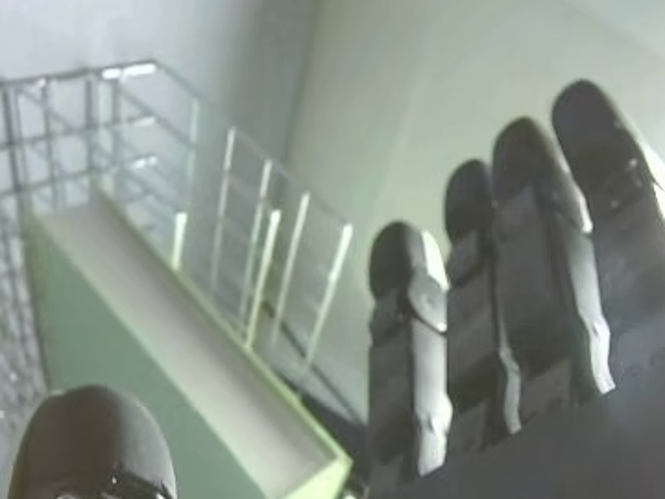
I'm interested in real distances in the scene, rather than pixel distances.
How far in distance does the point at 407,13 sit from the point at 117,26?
6.83 inches

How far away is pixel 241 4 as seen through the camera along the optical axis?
1.236ft

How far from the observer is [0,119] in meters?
0.316

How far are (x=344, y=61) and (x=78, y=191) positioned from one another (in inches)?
7.50

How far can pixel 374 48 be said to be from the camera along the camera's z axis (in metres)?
0.428

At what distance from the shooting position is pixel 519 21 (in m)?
0.372

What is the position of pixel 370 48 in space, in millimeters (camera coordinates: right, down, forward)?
(28, -134, 430)

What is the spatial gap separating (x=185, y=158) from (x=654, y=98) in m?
0.285

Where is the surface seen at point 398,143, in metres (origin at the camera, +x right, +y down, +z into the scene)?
(0.048, -0.076, 0.445)

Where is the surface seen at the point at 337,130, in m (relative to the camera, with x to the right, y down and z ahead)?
(0.005, -0.087, 0.468)

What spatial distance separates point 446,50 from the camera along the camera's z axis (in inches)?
15.88

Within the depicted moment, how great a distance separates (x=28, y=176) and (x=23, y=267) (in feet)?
0.178

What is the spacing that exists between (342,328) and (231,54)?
0.247 metres

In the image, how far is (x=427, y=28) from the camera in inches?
15.93

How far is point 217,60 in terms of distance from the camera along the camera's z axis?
1.271ft

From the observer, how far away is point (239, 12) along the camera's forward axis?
379 mm

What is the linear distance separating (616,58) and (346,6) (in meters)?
0.178

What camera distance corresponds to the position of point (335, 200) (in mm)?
494
